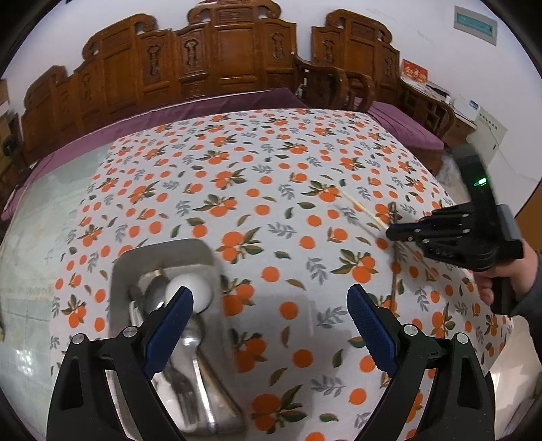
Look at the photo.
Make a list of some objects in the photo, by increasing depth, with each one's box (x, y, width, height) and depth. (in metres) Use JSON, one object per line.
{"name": "metal spoon", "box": [180, 319, 37, 115], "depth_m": 0.182}
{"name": "metal spoon", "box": [142, 269, 28, 45], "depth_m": 0.202}
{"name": "white ball", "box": [165, 273, 48, 40], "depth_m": 0.209}
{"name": "gray metal tray", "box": [109, 238, 136, 201], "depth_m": 0.214}
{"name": "floral tablecloth", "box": [51, 109, 461, 332], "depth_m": 0.335}
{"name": "purple seat cushion", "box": [367, 101, 77, 50], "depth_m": 0.765}
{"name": "purple seat cushion", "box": [1, 88, 306, 132], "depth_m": 0.904}

